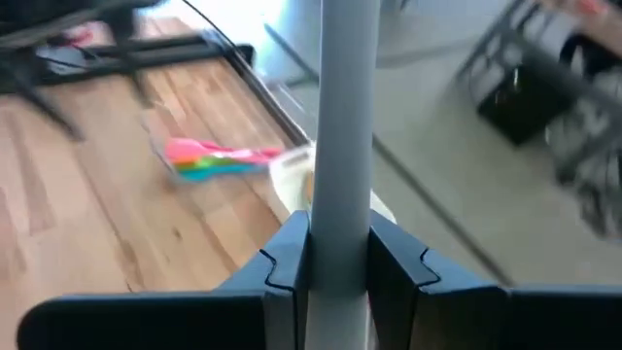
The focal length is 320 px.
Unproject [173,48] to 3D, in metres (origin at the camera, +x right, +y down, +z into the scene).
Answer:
(-0.300, -0.277, 0.697)

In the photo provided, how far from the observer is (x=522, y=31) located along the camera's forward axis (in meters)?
2.437

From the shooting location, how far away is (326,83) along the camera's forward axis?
89mm

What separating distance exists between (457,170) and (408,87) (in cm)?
82.1

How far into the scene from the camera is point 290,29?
2.627 m

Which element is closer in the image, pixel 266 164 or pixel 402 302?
pixel 402 302

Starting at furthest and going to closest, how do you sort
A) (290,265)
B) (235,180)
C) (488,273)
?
(488,273), (235,180), (290,265)

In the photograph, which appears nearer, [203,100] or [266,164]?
[266,164]

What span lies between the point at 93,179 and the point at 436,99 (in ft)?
8.462

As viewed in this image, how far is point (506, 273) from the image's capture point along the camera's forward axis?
1738mm

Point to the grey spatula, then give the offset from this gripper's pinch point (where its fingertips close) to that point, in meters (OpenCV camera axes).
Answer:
(344, 146), offset (-0.001, -0.026, -0.022)

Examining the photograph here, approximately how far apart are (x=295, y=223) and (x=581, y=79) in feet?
9.120

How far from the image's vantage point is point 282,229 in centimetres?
8.8

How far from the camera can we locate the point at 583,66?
231.9 cm

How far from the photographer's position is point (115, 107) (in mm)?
575

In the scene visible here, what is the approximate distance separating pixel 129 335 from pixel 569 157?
3.252m

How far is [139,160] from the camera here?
526 mm

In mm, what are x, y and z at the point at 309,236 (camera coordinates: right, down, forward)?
(0, 18, 89)
